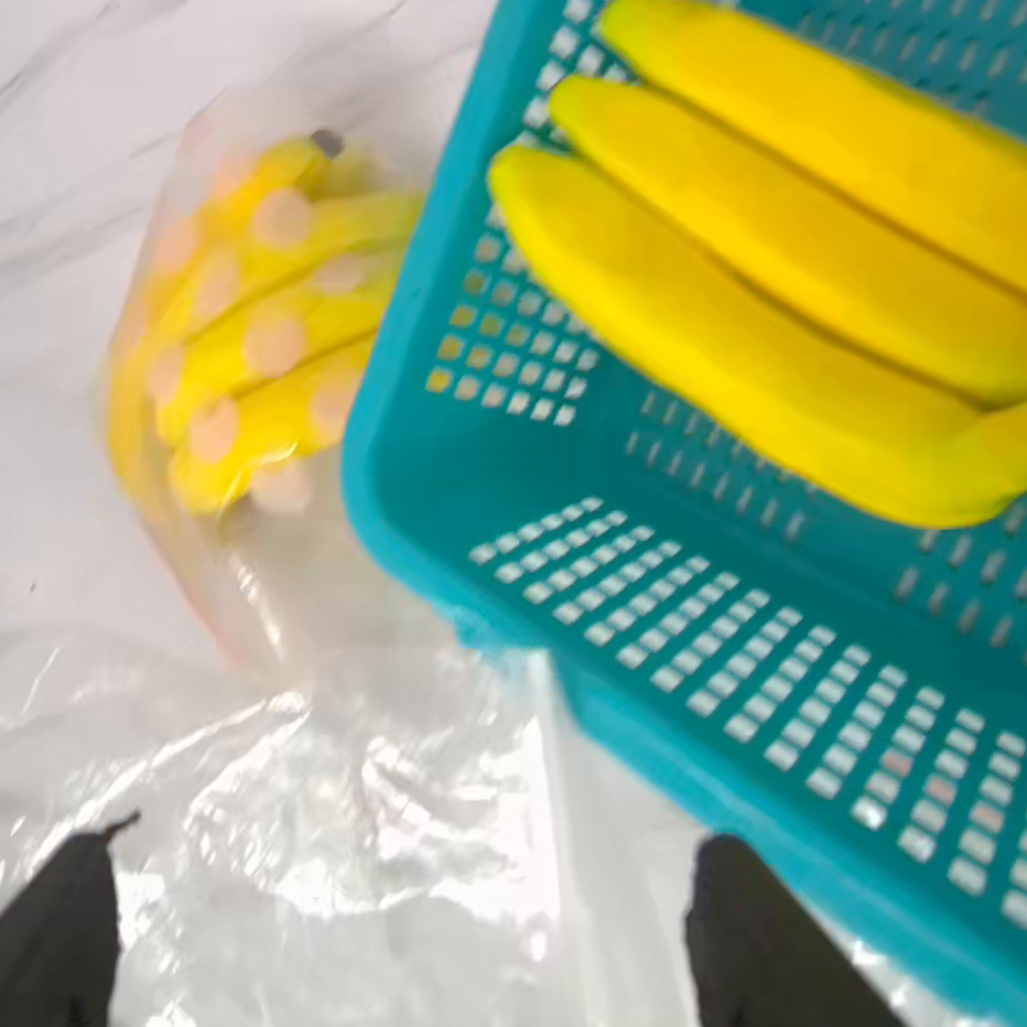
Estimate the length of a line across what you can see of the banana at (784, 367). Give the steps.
Actual size ≈ 14.2 cm
Edges: (509, 229), (1025, 488)
Size in pixels = √((1025 - 509)² + (488 - 229)²) = 577 px
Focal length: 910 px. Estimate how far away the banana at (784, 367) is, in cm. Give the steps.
Distance from the camera = focal length × actual size / size in pixels = 910 × 14.2 / 577 = 22.4 cm
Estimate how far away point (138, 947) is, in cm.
47.2
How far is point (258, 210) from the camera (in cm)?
37.7
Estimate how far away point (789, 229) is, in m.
0.247
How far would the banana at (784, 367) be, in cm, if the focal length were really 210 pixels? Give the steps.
Distance from the camera = focal length × actual size / size in pixels = 210 × 14.2 / 577 = 5.2 cm
